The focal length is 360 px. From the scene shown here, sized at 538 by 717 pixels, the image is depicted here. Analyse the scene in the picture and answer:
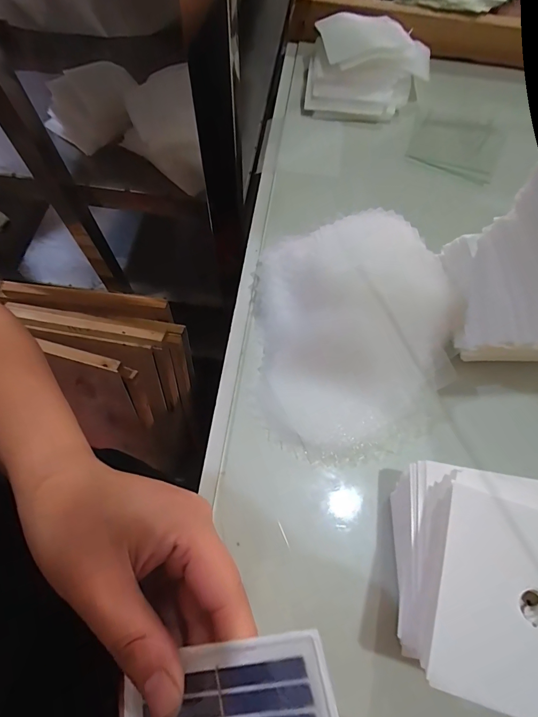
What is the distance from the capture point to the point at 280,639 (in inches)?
5.56

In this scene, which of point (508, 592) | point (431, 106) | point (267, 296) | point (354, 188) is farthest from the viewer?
point (431, 106)

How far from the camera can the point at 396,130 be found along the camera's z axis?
0.424 meters

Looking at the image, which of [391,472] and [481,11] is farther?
[481,11]

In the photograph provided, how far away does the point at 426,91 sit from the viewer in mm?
449

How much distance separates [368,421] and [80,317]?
0.561m

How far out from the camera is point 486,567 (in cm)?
19.8

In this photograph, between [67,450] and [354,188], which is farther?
[354,188]

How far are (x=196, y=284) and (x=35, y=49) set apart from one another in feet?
1.529

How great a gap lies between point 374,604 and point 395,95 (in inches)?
19.58

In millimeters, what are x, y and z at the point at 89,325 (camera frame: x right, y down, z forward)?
(-311, -57, 619)

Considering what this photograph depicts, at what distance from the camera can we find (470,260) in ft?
0.954

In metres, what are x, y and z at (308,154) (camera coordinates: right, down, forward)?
(0.043, -0.225, 0.402)

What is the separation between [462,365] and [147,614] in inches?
11.16

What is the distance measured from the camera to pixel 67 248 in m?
0.746

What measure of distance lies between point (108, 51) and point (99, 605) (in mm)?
813

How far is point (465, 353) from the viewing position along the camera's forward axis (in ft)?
0.959

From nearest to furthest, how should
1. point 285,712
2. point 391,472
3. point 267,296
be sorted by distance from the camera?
point 285,712, point 391,472, point 267,296

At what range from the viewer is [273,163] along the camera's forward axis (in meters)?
0.396

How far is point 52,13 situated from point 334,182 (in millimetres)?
571

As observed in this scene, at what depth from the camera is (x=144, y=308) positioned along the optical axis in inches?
25.76

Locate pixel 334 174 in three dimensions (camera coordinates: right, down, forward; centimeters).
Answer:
(7.1, -20.1, 39.9)

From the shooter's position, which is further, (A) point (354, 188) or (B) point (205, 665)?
(A) point (354, 188)
